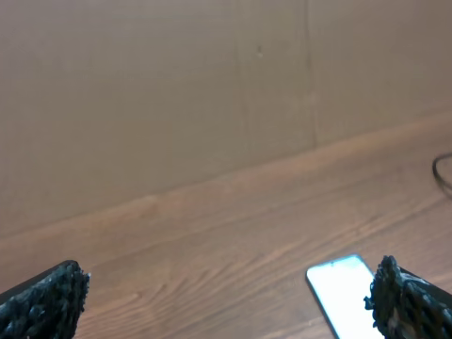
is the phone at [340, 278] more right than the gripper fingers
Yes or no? Yes
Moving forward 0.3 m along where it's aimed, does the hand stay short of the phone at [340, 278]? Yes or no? No
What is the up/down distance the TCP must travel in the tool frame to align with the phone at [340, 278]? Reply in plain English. It's 0.214 m down.
